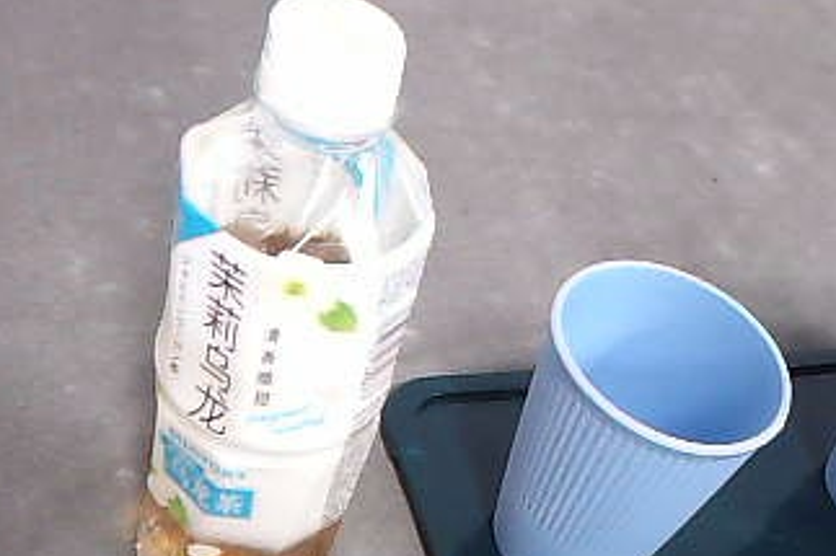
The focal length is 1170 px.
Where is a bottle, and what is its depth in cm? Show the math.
Location: (306, 218)
Edges: (166, 299), (402, 331)
Size in the image = √((402 - 166)² + (331 - 299)²) = 238 px
Physical size ≈ 5.8 cm
Depth = focal length · physical size / size in the image = 1170 · 5.8 / 238 = 28.5 cm
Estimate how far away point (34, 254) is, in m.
0.460
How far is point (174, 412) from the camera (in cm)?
31.4
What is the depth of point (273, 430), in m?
0.303
